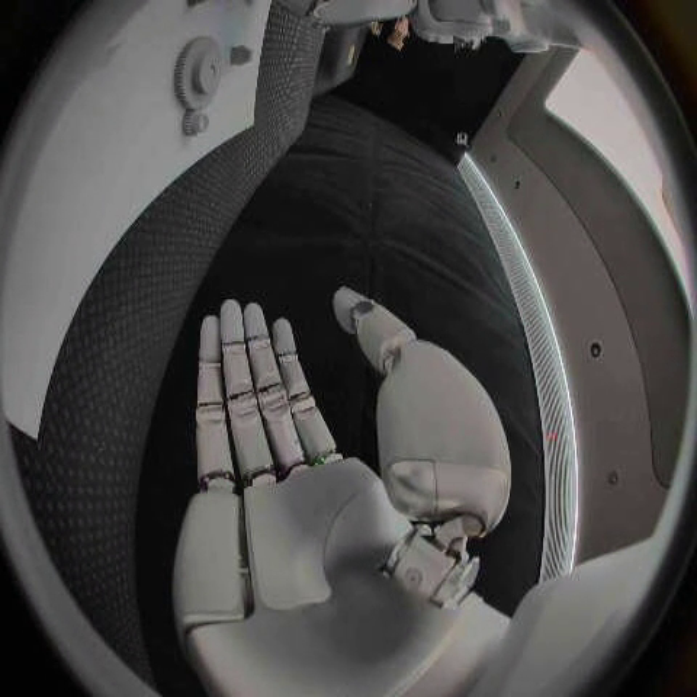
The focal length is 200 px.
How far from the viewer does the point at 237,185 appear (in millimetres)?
265

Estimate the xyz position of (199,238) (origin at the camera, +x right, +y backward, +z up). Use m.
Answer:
(-0.197, -0.211, 0.120)

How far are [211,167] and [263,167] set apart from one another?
22.1 cm

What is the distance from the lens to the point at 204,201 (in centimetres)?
19.1

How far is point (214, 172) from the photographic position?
7.38 inches

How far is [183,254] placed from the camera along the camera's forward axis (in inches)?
7.26

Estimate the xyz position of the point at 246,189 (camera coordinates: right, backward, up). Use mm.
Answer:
(-188, -307, 247)

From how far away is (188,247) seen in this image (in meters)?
0.19

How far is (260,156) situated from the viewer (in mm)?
309

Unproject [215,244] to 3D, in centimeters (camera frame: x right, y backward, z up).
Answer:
(-20.6, -26.2, 13.4)

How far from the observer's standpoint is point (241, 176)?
268 mm

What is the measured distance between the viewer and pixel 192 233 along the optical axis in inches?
7.45

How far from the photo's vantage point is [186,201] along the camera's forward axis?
15.7cm

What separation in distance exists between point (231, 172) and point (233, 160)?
0.050ft
